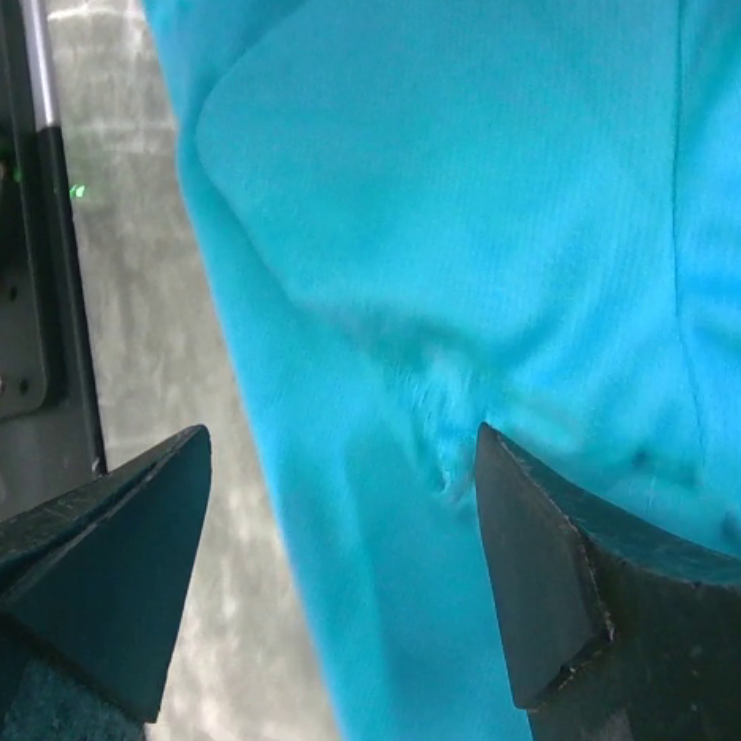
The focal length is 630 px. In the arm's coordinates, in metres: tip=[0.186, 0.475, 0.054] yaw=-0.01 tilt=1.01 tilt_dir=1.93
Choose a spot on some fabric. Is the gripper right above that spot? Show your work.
Fabric: pixel (548, 213)
Spot straight below the gripper: (387, 435)
Offset right in the image ≈ 0.045 m
Offset up in the image ≈ 0.052 m
Image right, in the arm's axes = (cos(yaw), sin(yaw)) = (cos(-0.01), sin(-0.01)) = (1.000, -0.010)
Image up, in the arm's axes = (-sin(yaw), cos(yaw)) = (0.010, 1.000)
Move = offset right × image right + offset up × image up = 0.045 × (1.000, -0.010) + 0.052 × (0.010, 1.000) = (0.046, 0.052) m
Target = tip + move = (0.186, 0.475) + (0.046, 0.052) = (0.232, 0.527) m
Distance to move = √(0.046² + 0.052²) = 0.069 m
Lined up (within 0.02 m)? 0.069 ≥ 0.02, so no
